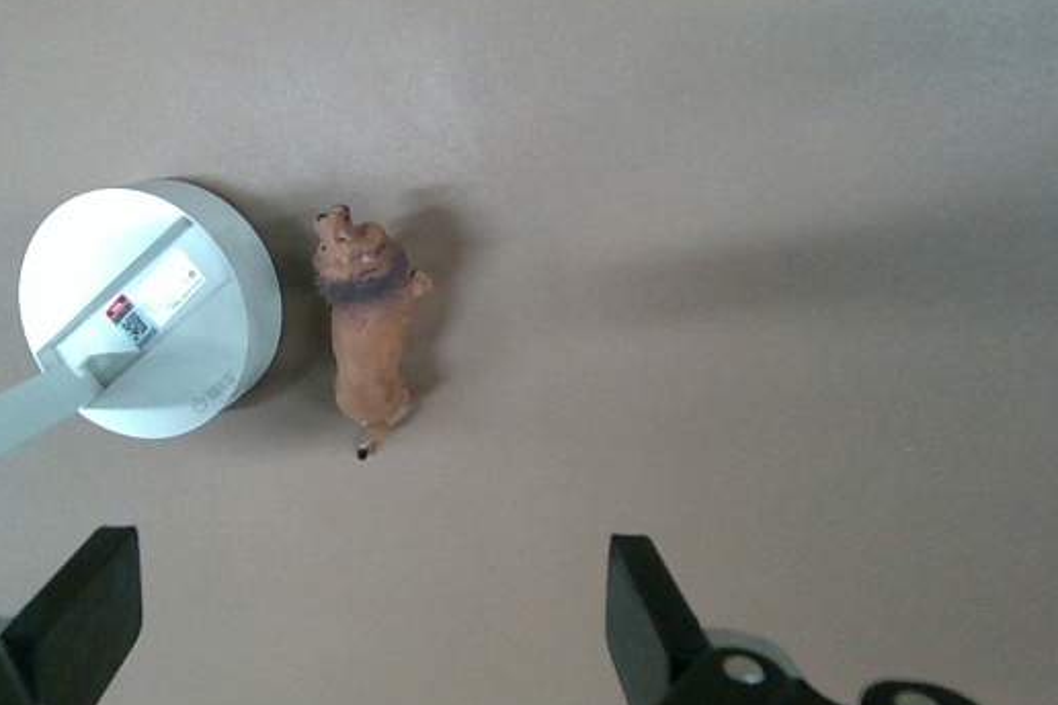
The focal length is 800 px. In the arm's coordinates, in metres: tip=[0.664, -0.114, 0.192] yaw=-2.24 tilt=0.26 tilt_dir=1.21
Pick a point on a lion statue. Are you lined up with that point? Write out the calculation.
Lion statue: pixel (365, 328)
Where the gripper would land: (509, 346)
Gap right in the image ≈ -0.047 m
Gap up in the image ≈ 0.020 m
Image right, in the arm's axes = (cos(yaw), sin(yaw)) = (cos(-2.24), sin(-2.24)) = (-0.620, -0.784)
Image up, in the arm's axes = (-sin(yaw), cos(yaw)) = (0.784, -0.620)
Move = gap right × image right + gap up × image up = -0.047 × (-0.620, -0.784) + 0.020 × (0.784, -0.620) = (0.045, 0.024) m
New position = tip + move = (0.664, -0.114) + (0.045, 0.024) = (0.709, -0.090) m
Length of the move = √(0.045² + 0.024²) = 0.051 m
Lined up (within 0.02 m)? 0.051 ≥ 0.02, so no
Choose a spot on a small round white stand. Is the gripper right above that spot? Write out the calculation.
Small round white stand: pixel (152, 306)
Where the gripper would land: (509, 346)
Gap right in the image ≈ -0.161 m
Gap up in the image ≈ 0.018 m
Image right, in the arm's axes = (cos(yaw), sin(yaw)) = (cos(-2.24), sin(-2.24)) = (-0.620, -0.784)
Image up, in the arm's axes = (-sin(yaw), cos(yaw)) = (0.784, -0.620)
Move = gap right × image right + gap up × image up = -0.161 × (-0.620, -0.784) + 0.018 × (0.784, -0.620) = (0.114, 0.115) m
New position = tip + move = (0.664, -0.114) + (0.114, 0.115) = (0.778, 0.001) m
Length of the move = √(0.114² + 0.115²) = 0.162 m
Lined up (within 0.02 m)? 0.162 ≥ 0.02, so no
